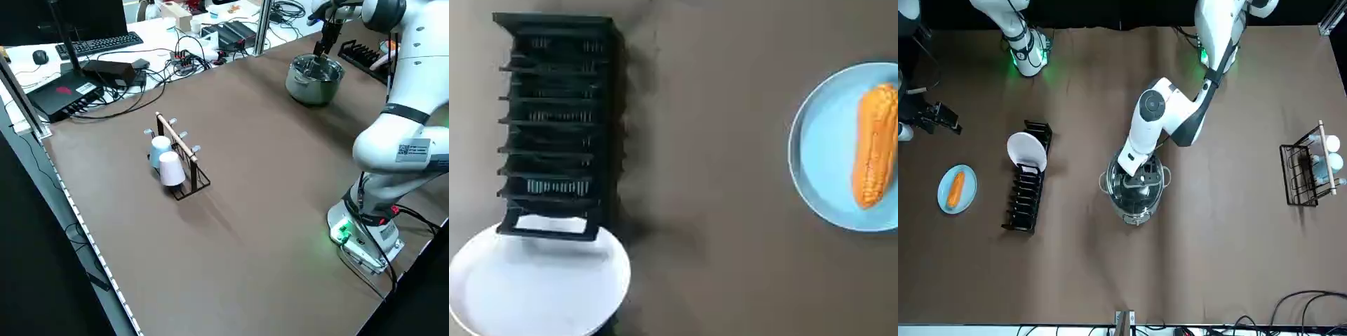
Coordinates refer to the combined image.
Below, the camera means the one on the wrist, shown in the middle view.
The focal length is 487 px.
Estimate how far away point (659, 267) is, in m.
0.580
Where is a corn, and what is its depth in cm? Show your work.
Location: (877, 143)
Edges: (873, 204), (883, 83)
Size in the image = sqrt((883 - 873)^2 + (204 - 83)^2) = 121 px
Physical size ≈ 12.9 cm
Distance from the camera = focal length * physical size / size in the image = 487 * 12.9 / 121 = 51.9 cm
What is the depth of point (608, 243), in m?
0.534
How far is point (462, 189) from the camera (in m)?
0.585
